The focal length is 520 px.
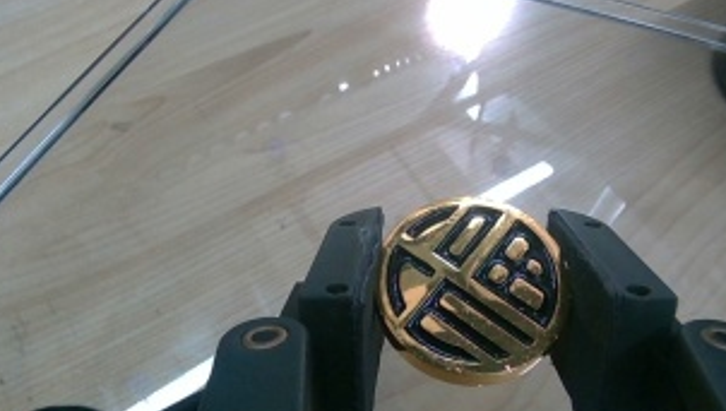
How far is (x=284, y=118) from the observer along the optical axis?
22.2 centimetres

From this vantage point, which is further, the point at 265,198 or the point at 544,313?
the point at 265,198

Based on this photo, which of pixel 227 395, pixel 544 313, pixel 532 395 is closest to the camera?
pixel 227 395

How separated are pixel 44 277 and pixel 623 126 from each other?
22.1 cm

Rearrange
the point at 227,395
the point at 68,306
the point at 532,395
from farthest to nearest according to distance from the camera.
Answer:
the point at 68,306 > the point at 532,395 > the point at 227,395

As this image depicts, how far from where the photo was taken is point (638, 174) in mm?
185

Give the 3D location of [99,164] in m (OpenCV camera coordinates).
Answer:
(-0.104, -0.016, 0.219)

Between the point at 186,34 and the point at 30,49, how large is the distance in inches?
2.98

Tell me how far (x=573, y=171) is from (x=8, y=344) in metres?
0.20

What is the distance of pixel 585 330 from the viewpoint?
0.264 feet

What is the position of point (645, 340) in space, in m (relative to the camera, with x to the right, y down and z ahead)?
(0.041, 0.019, 0.071)

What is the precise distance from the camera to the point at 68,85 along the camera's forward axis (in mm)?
252

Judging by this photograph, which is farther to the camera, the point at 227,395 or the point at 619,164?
the point at 619,164

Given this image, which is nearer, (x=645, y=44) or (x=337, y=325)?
(x=337, y=325)

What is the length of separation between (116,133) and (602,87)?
8.00 inches

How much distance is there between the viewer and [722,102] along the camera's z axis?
20.0 cm

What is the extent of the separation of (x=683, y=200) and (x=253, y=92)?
0.18 meters

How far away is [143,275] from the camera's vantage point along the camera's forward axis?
0.609 ft

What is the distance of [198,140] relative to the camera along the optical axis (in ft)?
0.72

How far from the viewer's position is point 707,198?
175 mm

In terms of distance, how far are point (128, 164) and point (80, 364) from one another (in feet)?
0.27

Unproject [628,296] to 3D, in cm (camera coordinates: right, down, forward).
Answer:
(3.8, 1.3, 7.0)

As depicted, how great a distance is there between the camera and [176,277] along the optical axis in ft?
0.60
